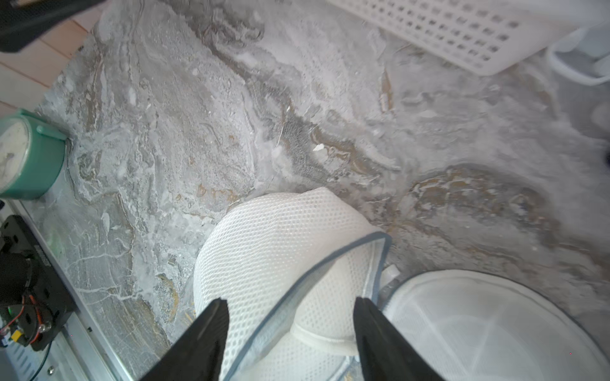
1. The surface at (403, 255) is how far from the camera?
20.4 centimetres.
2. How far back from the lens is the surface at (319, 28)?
27.2 centimetres.
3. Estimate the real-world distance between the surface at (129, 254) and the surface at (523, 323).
41.4 centimetres.
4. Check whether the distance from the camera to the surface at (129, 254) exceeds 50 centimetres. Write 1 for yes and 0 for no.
0
